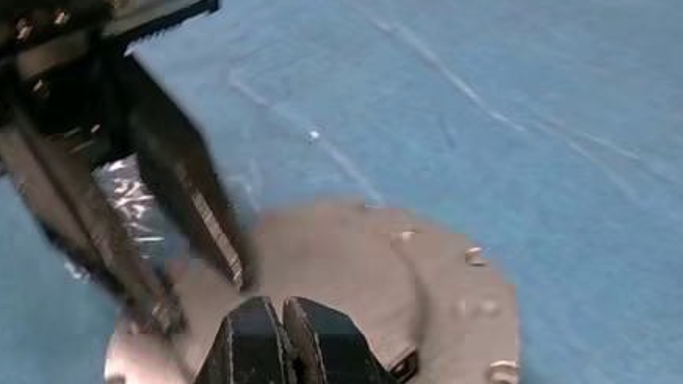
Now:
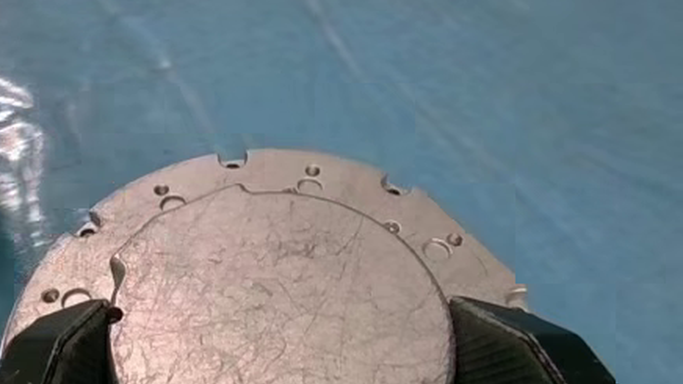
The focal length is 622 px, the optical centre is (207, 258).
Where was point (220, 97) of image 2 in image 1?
[365, 152]
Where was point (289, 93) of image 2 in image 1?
[424, 135]
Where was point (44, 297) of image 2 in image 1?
hidden
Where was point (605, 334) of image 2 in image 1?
out of view
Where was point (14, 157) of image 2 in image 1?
hidden
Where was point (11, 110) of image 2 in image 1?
hidden
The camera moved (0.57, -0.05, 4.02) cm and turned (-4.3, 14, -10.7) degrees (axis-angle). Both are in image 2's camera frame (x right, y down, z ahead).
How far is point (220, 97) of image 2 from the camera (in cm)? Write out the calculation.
In image 1: (365, 152)
Lens distortion: small
Without the rotation = (365, 152) rotated by (4.3, -14, 10.7) degrees = (232, 125)
Disparity in y = 125 − 97 = 28 px
Pixels from centre = 125 − 258 = -133 px
Depth = (focal length × move down − pixels from centre × move ahead) ÷ disparity = (622 × (-0.05) − (-133) × 4.02) ÷ 28 = (-31.1 − (-534.66)) ÷ 28 = 503.56 ÷ 28 = 18.0 cm
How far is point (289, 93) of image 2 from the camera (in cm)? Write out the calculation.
In image 1: (424, 135)
Lens distortion: small
Without the rotation = (424, 135) rotated by (4.3, -14, 10.7) degrees = (289, 121)
Disparity in y = 121 − 93 = 28 px
Pixels from centre = 121 − 258 = -137 px
Depth = (focal length × move down − pixels from centre × move ahead) ÷ disparity = (622 × (-0.05) − (-137) × 4.02) ÷ 28 = (-31.1 − (-550.74)) ÷ 28 = 519.64 ÷ 28 = 18.6 cm
